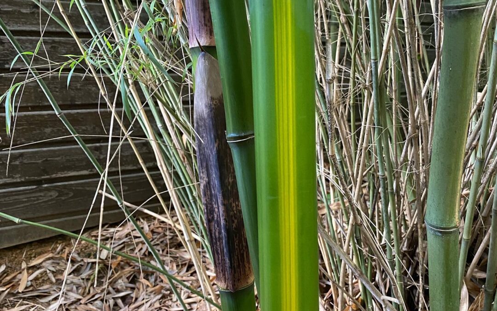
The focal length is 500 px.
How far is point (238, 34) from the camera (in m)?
0.424
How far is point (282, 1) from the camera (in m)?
0.346
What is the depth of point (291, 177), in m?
0.370
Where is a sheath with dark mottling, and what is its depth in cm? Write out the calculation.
Position in the image: (219, 181)
Endpoints: (202, 54), (234, 290)
Size in the image = √((234 − 202)² + (290 − 54)²) = 238 px
True size ≈ 24.5 cm
Distance = focal length × true size / size in the image = 500 × 24.5 / 238 = 51.5 cm
